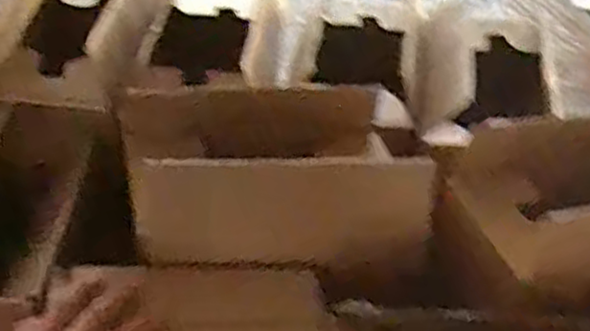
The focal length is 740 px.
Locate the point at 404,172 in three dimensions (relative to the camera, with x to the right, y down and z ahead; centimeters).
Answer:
(8.5, 0.6, 57.8)

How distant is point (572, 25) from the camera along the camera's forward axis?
2355 mm

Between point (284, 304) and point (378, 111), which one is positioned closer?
point (284, 304)

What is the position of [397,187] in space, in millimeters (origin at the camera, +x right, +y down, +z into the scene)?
(79, 17, 578)

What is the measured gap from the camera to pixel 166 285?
0.553 meters

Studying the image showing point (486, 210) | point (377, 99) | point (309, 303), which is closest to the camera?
point (309, 303)

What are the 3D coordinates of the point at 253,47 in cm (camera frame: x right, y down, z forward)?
(-3.8, -10.7, 66.8)

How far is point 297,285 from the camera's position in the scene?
548mm

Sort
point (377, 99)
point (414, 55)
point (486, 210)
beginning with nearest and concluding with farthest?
1. point (486, 210)
2. point (377, 99)
3. point (414, 55)

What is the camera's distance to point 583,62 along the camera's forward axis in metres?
2.385

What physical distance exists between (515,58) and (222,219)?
41.9 centimetres

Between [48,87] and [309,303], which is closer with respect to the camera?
[309,303]

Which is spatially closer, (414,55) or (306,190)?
(306,190)

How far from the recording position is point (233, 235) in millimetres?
563

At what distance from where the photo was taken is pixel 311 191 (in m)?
0.558

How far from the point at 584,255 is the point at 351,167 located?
0.183 metres

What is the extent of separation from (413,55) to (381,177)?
19.7cm

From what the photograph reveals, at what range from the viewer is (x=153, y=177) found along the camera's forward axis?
0.541 metres

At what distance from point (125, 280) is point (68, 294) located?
0.043 metres

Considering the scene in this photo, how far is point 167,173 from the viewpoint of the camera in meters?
0.540

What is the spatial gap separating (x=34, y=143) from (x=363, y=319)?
1.203ft

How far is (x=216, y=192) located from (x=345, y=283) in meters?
0.115

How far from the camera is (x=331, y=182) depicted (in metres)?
0.561
